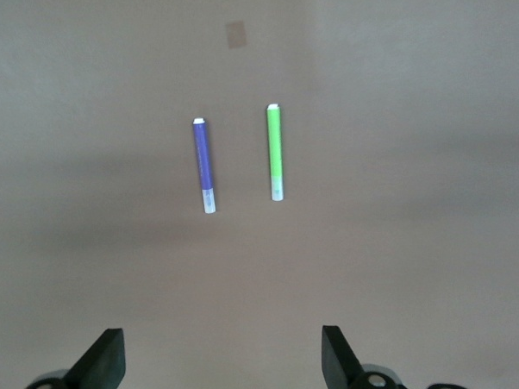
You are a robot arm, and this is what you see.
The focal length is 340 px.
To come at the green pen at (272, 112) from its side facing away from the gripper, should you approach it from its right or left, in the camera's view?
right
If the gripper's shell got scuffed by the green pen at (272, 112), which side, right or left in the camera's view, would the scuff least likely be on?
left
